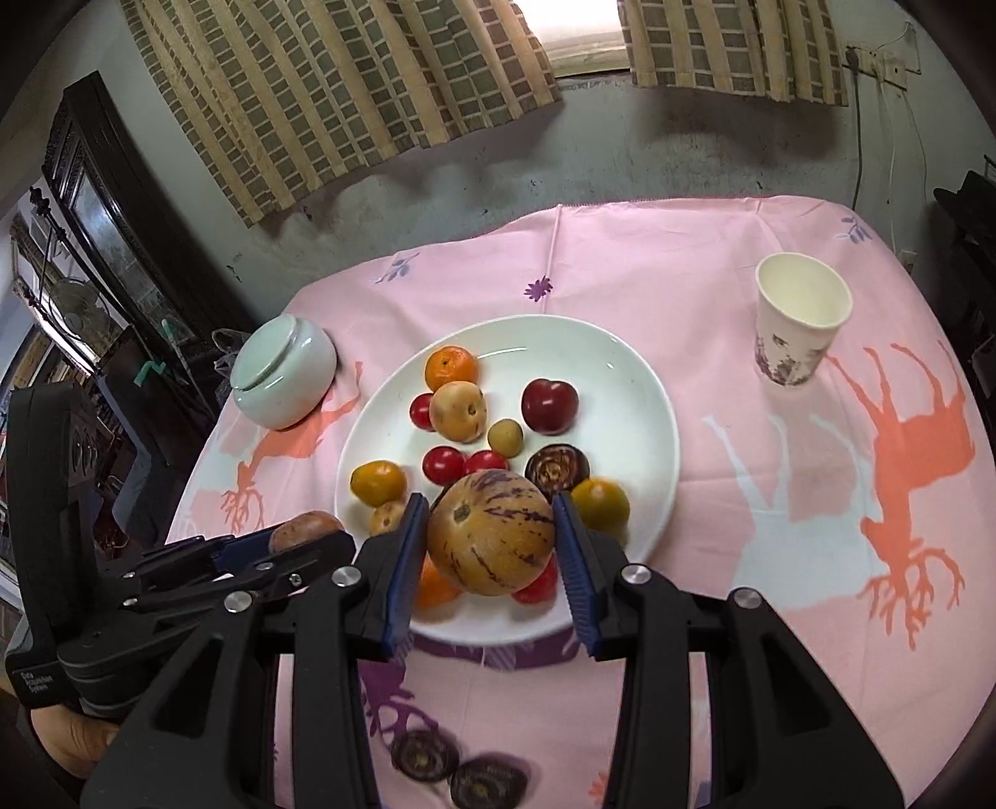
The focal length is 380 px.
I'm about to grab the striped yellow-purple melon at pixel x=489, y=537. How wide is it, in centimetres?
3.8 cm
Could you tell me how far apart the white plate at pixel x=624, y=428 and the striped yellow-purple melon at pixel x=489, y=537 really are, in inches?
7.2 in
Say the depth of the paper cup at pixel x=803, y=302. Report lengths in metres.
0.198 m
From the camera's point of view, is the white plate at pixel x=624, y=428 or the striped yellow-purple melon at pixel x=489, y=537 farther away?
the white plate
